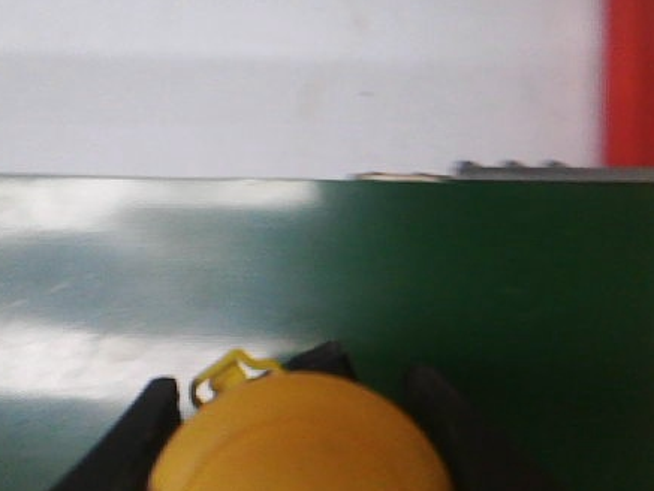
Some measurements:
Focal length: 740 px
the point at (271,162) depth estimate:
12.5in
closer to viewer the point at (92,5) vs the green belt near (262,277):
the green belt near (262,277)
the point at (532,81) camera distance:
12.8in
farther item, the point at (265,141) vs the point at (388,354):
the point at (265,141)
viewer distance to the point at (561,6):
13.0in
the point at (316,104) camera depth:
12.7in
